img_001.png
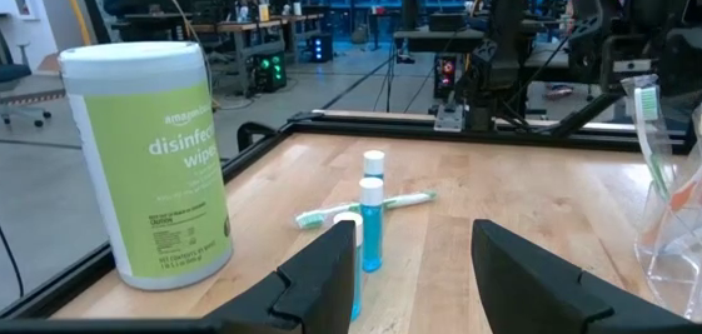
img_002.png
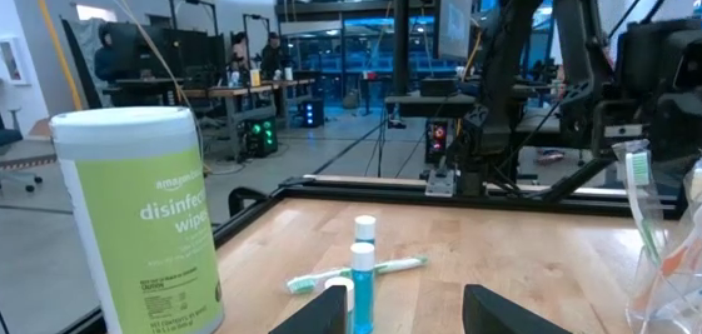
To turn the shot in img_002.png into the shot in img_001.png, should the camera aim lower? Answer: yes
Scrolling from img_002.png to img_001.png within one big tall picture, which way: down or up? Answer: down
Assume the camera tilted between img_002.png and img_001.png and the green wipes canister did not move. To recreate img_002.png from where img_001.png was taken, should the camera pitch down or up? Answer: up
